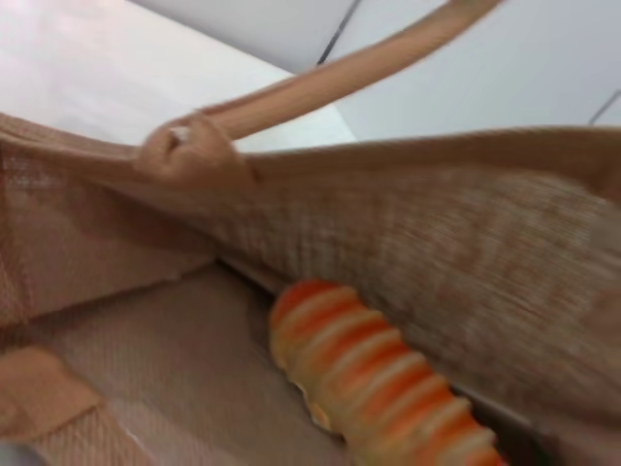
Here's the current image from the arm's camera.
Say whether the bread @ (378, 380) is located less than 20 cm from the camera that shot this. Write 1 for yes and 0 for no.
0

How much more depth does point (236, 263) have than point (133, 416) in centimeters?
8 cm

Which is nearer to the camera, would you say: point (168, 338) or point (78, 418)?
point (78, 418)

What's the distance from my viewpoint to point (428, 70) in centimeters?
63 cm

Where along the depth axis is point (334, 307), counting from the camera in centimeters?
27 cm

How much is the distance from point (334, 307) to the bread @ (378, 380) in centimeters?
4 cm

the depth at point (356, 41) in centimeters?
76 cm

